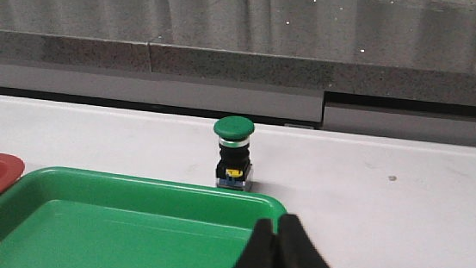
how far the green tray near (x=112, y=258) from gripper fingers
Report lengths in centimeters. No need to be exact.
Answer: Approx. 27 cm
What's the along-axis gap between the gripper tips and the green button near (x=234, y=127) in centimeters? No need to be exact.
Answer: Approx. 27 cm
By how much, and which way, is the green button near (x=234, y=127) off to the side of the gripper in centimeters? No need to be exact.
Answer: 4 cm left
